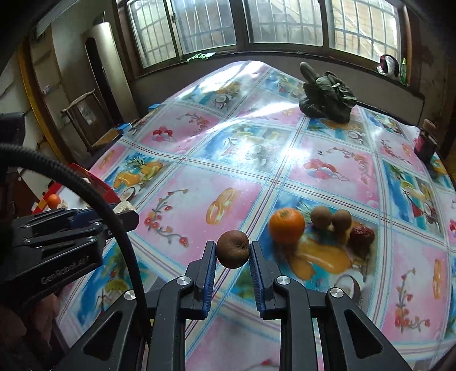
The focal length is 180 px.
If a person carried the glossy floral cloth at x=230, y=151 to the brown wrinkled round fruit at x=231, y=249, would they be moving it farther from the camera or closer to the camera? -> closer
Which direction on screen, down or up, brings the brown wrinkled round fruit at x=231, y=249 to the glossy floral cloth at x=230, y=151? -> up
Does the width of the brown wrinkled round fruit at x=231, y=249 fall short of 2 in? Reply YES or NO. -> YES
